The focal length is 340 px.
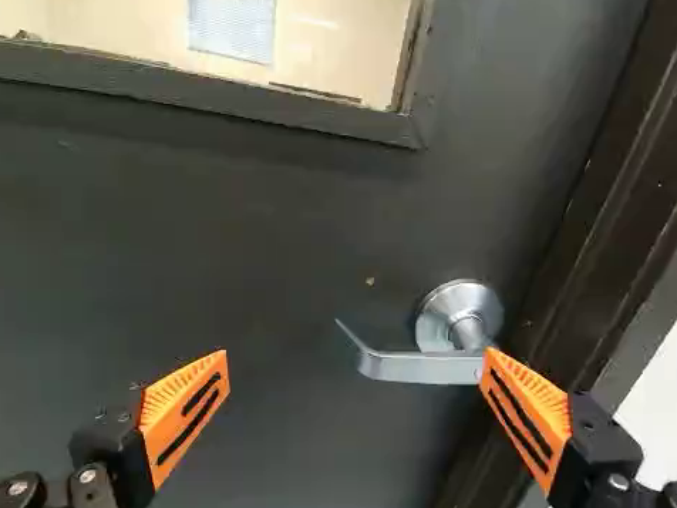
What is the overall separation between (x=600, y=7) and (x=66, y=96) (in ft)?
1.198

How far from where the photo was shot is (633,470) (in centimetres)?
10.2

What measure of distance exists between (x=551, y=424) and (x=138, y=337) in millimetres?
310

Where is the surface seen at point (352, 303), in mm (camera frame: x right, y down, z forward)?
(12, 45, 304)

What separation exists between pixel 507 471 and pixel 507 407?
24.4 cm

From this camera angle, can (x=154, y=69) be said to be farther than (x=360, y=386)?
No

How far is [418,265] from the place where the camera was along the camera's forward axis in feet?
0.975

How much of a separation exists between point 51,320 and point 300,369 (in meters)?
0.214

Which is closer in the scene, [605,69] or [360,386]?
[605,69]

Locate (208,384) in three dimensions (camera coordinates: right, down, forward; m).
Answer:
(-0.065, 0.065, 0.165)

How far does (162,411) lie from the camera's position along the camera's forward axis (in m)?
0.127

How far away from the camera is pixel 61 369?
298 mm

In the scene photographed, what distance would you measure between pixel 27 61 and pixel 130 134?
2.58 inches

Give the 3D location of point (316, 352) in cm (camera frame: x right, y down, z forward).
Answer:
(-2.2, 9.4, 31.9)

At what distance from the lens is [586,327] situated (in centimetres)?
26.0

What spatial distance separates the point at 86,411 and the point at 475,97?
0.437 m

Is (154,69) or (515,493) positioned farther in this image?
(515,493)

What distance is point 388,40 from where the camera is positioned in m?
0.248

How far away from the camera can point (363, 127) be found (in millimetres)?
244

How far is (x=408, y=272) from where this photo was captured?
0.980 feet

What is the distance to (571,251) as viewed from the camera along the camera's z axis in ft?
0.912
